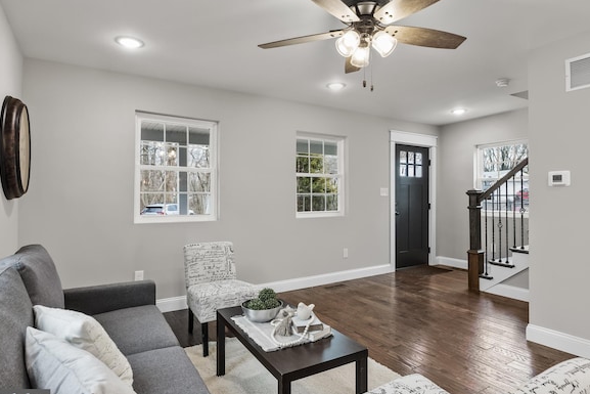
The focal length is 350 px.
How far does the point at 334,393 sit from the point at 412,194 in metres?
4.41

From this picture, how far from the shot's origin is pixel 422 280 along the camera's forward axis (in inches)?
198

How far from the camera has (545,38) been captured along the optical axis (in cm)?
269

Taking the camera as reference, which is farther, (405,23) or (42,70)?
(42,70)

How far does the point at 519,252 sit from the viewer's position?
4.10 meters

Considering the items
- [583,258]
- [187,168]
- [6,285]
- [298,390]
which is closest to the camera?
[6,285]

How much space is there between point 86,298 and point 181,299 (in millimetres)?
1509

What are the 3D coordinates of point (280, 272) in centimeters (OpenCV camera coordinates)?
(-18, 97, 445)

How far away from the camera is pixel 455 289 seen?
457 cm

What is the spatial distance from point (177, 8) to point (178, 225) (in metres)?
2.21

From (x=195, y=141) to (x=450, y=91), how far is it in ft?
10.2

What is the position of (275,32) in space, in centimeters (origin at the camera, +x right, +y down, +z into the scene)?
(-15, -126, 264)

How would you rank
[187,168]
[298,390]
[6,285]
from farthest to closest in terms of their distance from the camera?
1. [187,168]
2. [298,390]
3. [6,285]

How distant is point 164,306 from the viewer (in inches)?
146

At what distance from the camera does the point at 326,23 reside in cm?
248

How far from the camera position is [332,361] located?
5.54 feet

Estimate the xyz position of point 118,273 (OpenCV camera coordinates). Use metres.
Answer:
(-1.77, 0.77, 3.53)

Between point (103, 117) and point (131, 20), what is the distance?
4.19ft

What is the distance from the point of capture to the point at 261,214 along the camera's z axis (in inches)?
170

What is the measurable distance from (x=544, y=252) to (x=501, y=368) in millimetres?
1051

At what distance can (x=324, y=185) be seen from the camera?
5.01 m

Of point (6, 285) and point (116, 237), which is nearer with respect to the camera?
point (6, 285)
